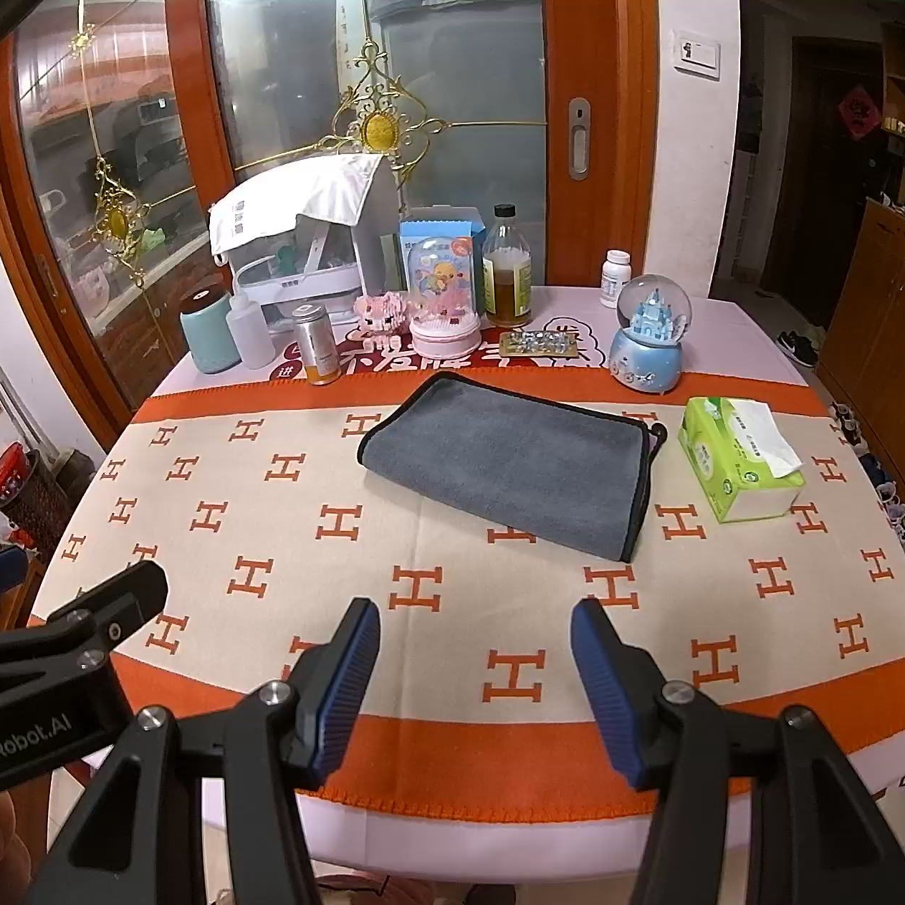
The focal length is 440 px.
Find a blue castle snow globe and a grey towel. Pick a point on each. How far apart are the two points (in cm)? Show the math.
Blue castle snow globe: at (653, 309), depth ≈ 48.4 cm
Grey towel: at (562, 473), depth ≈ 44.9 cm
Offset in the image plane ≈ 24.9 cm
Depth offset = 48.4 − 44.9 = 3.5 cm
Distance = √(offset in the image plane² + depth offset²) = √(24.9² + 3.5²) = 25.1 cm
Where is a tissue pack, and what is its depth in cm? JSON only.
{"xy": [745, 467], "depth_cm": 37.4}
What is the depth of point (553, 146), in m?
0.588
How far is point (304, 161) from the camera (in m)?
0.524
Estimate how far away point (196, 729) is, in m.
0.068
